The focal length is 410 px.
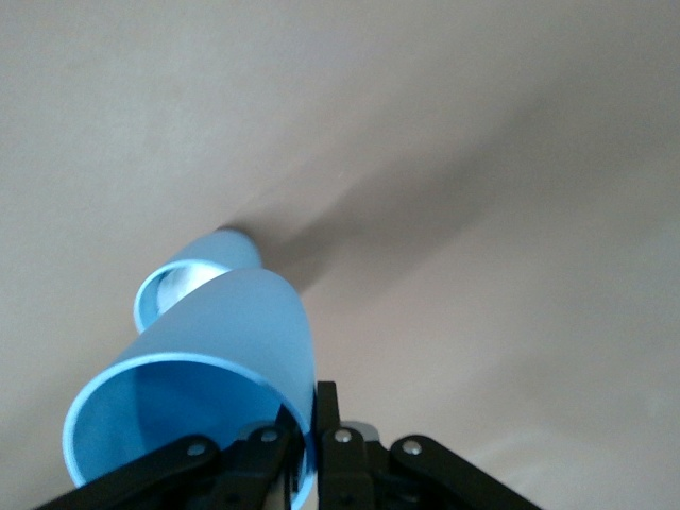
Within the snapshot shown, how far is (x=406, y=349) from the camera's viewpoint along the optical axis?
407 mm

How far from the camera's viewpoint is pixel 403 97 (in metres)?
0.322

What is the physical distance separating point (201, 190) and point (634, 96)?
0.363 m

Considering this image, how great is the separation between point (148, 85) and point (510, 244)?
32.8 cm

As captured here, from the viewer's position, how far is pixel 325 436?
0.383ft

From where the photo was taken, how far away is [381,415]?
17.14 inches

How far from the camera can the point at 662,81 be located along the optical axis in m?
0.329

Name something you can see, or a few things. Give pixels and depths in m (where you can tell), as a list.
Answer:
- held cup (228, 351): 0.125 m
- slate-blue cup (191, 279)

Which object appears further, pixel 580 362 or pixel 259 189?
pixel 580 362

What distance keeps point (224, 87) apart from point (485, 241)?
0.254 metres

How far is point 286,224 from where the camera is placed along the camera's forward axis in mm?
353

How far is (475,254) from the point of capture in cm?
37.5

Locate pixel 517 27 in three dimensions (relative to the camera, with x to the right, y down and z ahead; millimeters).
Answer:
(133, -174, 308)

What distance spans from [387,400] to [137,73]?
370 millimetres

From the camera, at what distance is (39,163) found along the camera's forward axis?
32.1 cm

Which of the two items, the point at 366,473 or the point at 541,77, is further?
the point at 541,77

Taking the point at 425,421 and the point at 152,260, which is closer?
the point at 152,260

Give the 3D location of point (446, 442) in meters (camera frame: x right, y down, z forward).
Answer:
(0.116, 0.207, 0.456)
